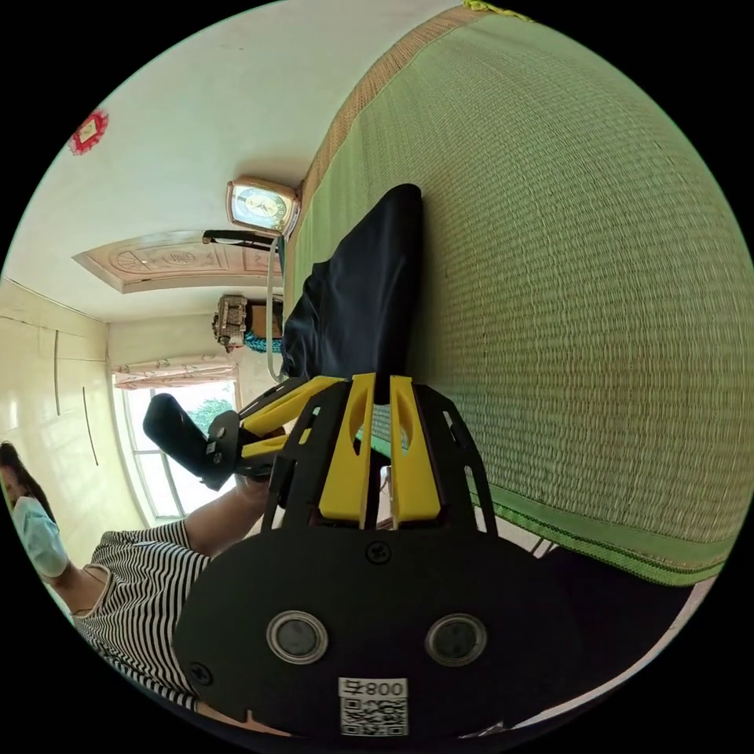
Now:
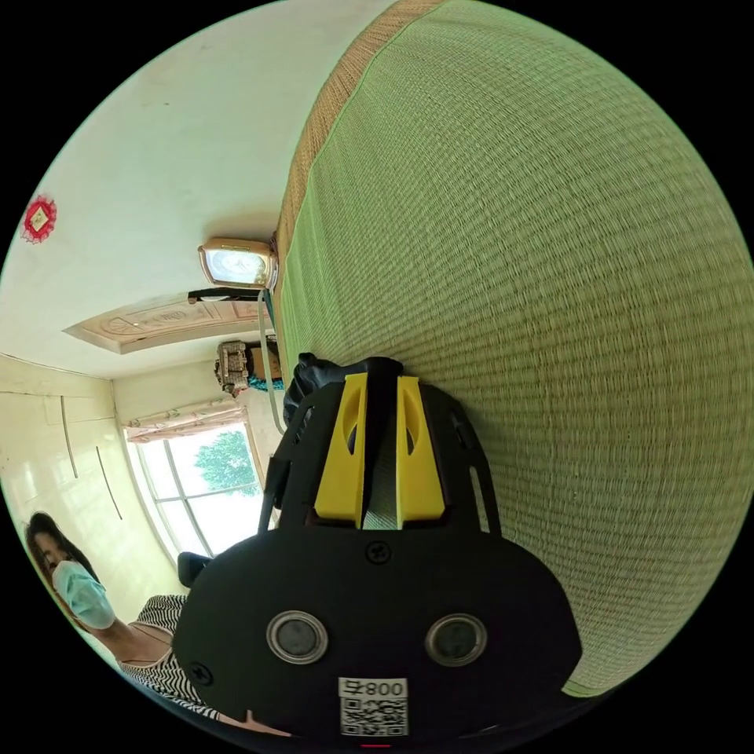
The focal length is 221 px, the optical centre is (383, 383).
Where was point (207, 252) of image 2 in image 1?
[236, 188]
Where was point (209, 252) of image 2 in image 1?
[237, 188]
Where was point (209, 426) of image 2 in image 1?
[198, 380]
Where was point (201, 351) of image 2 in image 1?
[201, 303]
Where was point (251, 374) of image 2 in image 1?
[249, 330]
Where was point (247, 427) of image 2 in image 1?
[236, 386]
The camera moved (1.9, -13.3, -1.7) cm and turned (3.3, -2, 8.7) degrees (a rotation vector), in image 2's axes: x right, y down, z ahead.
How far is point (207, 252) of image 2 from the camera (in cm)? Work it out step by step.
In image 1: (236, 188)
Lens distortion: too large to triangulate
Estimated depth ≈ 68.0 cm
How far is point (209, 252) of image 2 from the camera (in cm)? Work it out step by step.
In image 1: (237, 188)
Lens distortion: too large to triangulate
Estimated depth ≈ 68.5 cm
